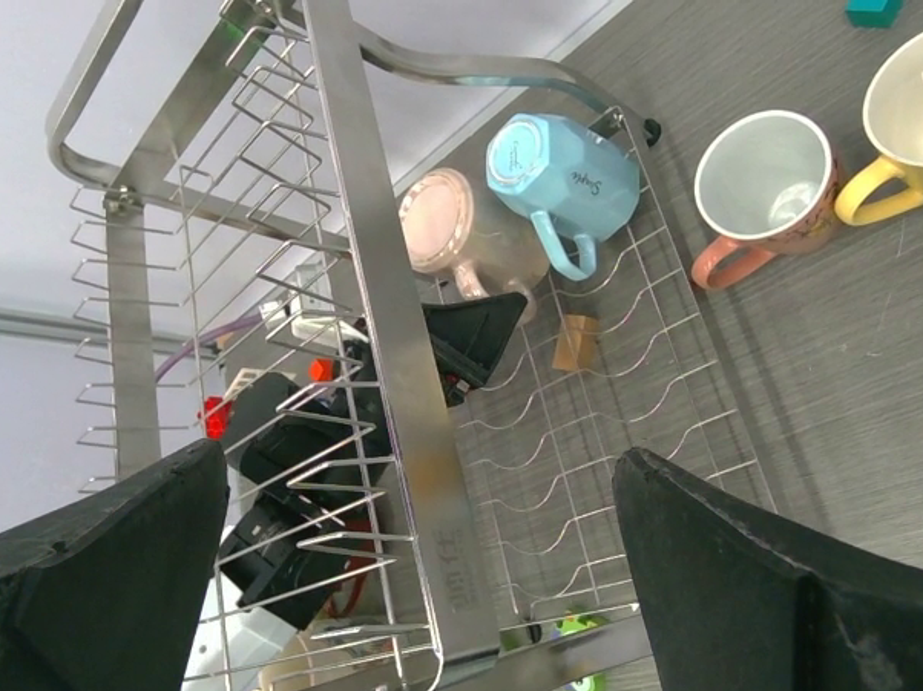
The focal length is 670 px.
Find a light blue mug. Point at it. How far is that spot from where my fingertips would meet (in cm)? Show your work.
Where the fingertips would meet: at (418, 456), depth ~ 14.9 cm
Light blue mug: at (560, 172), depth ~ 47.1 cm
Forward = object depth - fingertip depth = 47.1 - 14.9 = 32.2 cm
Right of the fingertips ~ 9.4 cm
Down from the fingertips ~ -16.3 cm
Straight-line distance = sqrt(forward**2 + right**2 + down**2) = sqrt(32.2**2 + 9.4**2 + (-16.3)**2) = 37.3 cm
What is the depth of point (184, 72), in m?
0.396
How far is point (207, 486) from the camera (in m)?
0.136
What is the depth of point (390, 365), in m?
0.246
